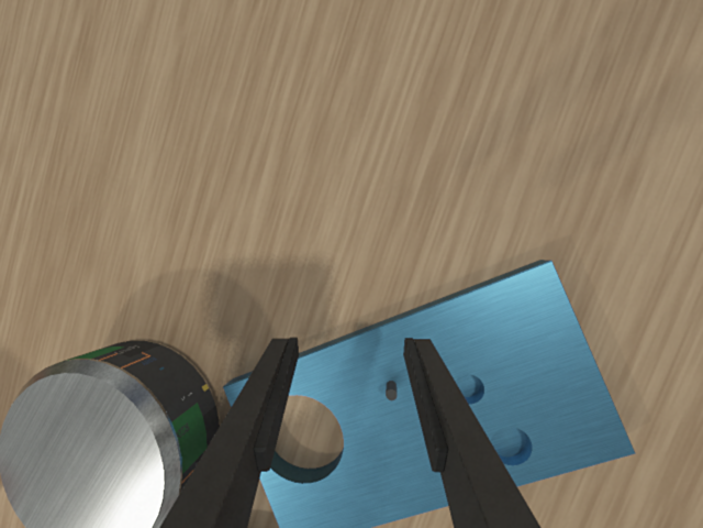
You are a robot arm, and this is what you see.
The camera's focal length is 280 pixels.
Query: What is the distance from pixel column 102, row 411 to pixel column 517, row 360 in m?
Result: 0.166 m
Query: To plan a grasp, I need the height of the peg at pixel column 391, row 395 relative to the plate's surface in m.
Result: 0.008 m
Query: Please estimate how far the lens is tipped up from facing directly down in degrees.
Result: 8 degrees
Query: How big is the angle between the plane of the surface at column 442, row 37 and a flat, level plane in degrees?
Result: 0 degrees
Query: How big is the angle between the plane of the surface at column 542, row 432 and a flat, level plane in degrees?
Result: 0 degrees
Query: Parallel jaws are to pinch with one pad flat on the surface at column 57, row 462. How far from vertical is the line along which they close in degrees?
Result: 0 degrees
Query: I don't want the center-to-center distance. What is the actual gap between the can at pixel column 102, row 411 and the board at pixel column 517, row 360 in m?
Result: 0.010 m
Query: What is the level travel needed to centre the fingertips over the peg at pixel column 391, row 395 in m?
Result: 0.032 m
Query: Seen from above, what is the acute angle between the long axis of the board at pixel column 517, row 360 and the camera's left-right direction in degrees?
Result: 23 degrees
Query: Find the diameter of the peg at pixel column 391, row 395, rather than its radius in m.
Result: 0.005 m
